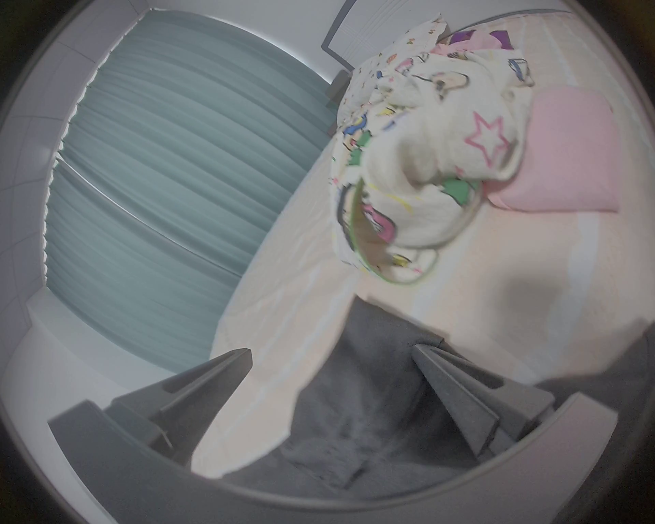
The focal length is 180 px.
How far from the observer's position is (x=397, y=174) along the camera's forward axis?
8.5 cm

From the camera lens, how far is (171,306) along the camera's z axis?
1.269 meters

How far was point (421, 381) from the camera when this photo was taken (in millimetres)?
77

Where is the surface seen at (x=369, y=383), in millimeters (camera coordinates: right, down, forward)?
(27, 76, 96)

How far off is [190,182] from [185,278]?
77.7cm

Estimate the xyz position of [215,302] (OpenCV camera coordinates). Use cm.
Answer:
(-99.6, 36.5, 140.7)

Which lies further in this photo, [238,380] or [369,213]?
[369,213]

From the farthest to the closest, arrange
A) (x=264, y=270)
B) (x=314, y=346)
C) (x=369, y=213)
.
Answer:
(x=264, y=270) → (x=314, y=346) → (x=369, y=213)

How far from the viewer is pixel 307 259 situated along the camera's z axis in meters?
0.300

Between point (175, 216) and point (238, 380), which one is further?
point (175, 216)

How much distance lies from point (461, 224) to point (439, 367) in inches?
3.27

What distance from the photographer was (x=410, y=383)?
7.9cm

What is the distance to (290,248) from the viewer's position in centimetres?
42.1

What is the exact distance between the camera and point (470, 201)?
83mm

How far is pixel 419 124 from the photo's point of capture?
0.242 ft

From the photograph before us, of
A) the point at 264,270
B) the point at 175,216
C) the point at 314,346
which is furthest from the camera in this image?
the point at 175,216

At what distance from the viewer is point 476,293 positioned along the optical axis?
0.266 ft

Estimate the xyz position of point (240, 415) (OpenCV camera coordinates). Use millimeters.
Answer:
(-152, 268, 230)

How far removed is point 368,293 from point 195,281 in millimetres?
1620

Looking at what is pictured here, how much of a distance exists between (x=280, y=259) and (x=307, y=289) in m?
0.230

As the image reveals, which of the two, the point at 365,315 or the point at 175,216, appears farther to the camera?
the point at 175,216

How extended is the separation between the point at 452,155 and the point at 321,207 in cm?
32.4

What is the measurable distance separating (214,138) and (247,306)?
1242 millimetres
